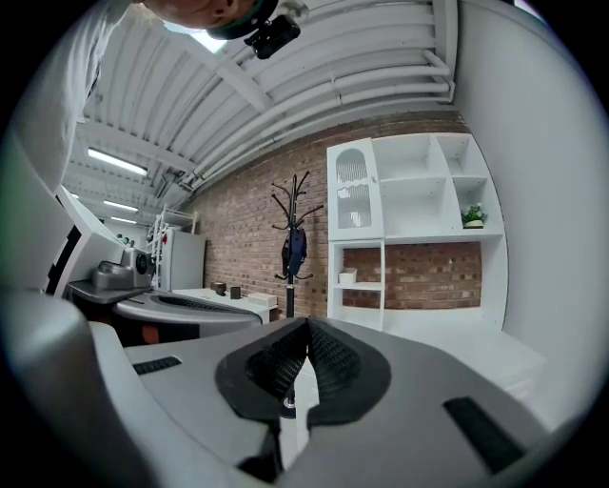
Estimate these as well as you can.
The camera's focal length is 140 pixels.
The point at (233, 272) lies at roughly 1.71 m from the camera.
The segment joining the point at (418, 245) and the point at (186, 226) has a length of 3.79 m.
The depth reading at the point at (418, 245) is 0.86 m.
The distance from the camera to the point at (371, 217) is 0.73 m.
